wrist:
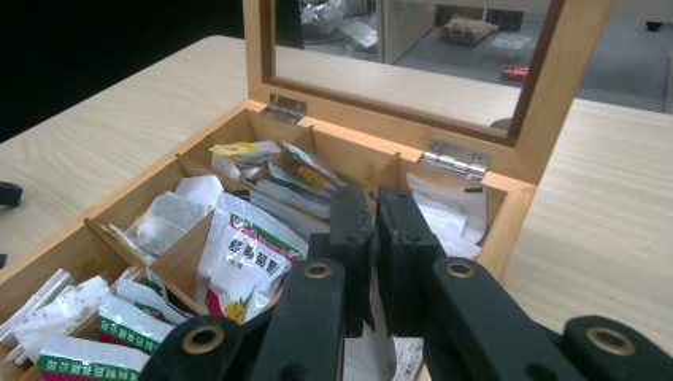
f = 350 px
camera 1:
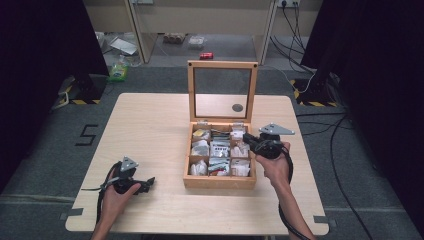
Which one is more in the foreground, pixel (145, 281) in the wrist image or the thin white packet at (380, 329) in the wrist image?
The thin white packet at (380, 329) in the wrist image is nearer the lens.
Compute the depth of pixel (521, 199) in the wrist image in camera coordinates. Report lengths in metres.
Looks like 0.179 m.
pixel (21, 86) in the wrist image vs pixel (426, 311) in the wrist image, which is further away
The farther one is pixel (21, 86) in the wrist image.
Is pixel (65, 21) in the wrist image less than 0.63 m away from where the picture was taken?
Nope
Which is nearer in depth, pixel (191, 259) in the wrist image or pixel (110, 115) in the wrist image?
Should be pixel (191, 259) in the wrist image.
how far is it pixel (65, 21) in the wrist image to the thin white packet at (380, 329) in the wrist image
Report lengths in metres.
Approximately 1.067 m.
